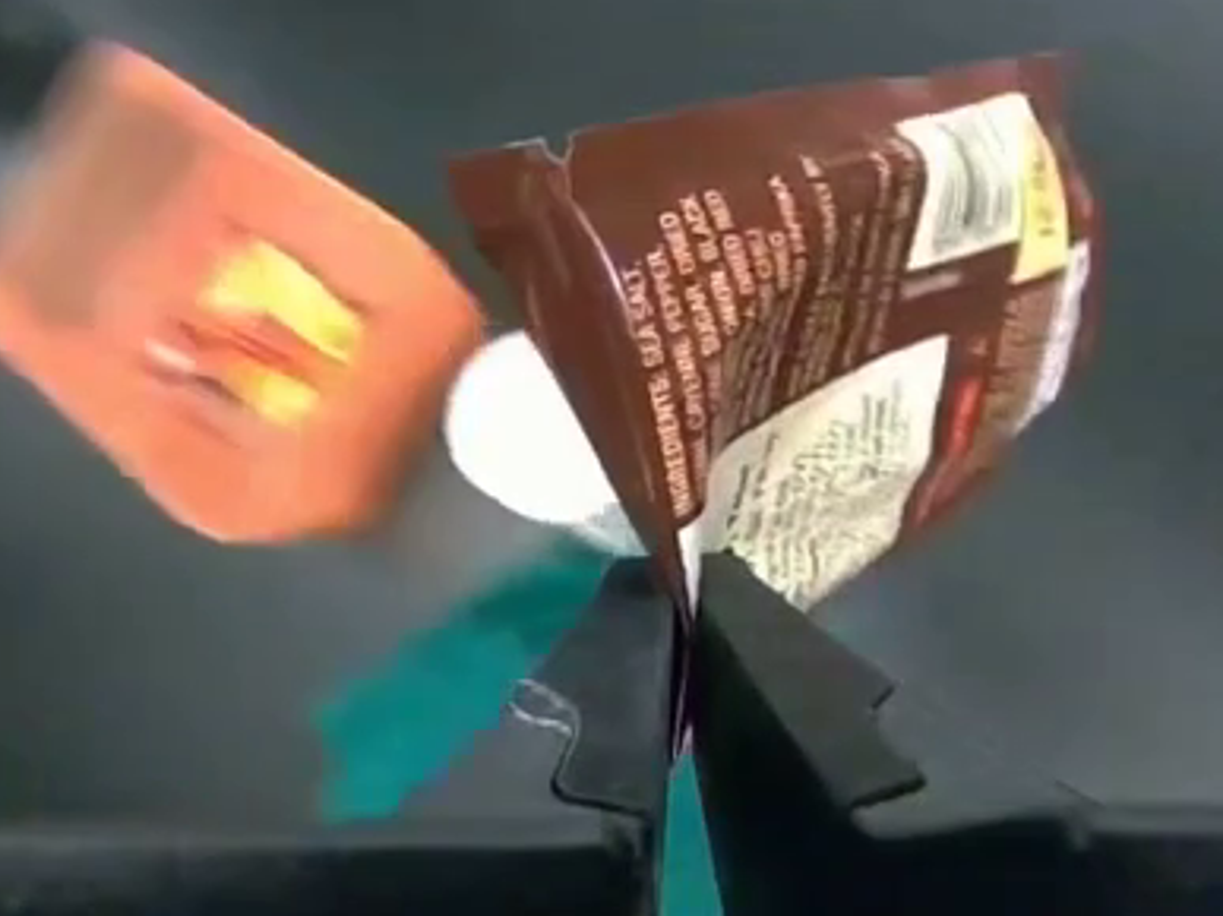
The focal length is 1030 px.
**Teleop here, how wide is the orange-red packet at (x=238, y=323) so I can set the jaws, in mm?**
My estimate is 199 mm.

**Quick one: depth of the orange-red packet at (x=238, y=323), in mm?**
The camera is 401 mm from the orange-red packet at (x=238, y=323).

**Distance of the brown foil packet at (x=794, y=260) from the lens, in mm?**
The depth is 102 mm.

